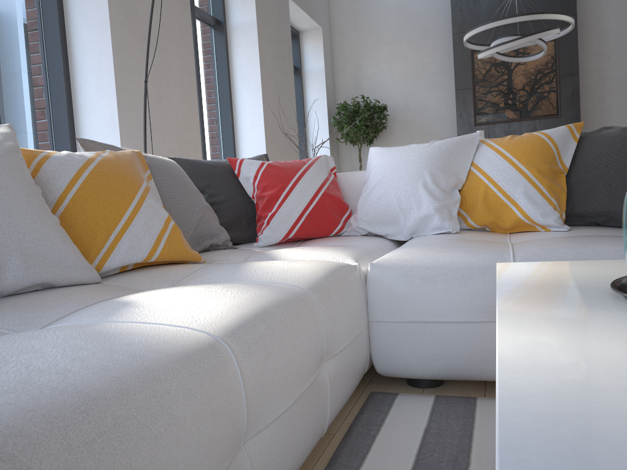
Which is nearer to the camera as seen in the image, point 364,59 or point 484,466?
point 484,466

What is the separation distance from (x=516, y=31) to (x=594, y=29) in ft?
3.28

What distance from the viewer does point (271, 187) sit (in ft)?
7.55

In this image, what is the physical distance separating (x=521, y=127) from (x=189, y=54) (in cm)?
461

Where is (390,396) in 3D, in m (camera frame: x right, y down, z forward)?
(0.23, 0.48, 1.60)

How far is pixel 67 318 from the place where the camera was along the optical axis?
3.28 feet

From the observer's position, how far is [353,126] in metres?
7.81

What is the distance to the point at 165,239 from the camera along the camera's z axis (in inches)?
63.0

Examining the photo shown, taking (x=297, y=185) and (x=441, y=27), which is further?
(x=441, y=27)

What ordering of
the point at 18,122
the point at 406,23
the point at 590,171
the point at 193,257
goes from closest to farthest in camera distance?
the point at 193,257
the point at 590,171
the point at 18,122
the point at 406,23

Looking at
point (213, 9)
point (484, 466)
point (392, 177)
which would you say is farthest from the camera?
point (213, 9)

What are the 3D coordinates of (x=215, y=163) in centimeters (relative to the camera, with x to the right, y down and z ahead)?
(-44, -32, 245)

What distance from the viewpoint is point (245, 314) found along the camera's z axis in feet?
3.14

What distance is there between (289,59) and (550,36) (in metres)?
2.79

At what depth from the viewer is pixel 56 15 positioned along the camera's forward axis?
135 inches

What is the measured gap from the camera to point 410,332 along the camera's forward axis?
1.58 metres

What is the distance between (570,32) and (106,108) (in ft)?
19.2

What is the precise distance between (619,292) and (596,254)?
2.75 ft

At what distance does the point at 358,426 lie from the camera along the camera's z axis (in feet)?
4.62

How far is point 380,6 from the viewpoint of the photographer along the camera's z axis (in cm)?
780

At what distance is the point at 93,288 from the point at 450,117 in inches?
276

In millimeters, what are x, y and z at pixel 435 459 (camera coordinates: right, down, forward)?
(269, 496, 1202)

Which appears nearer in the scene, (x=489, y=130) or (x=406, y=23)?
(x=489, y=130)
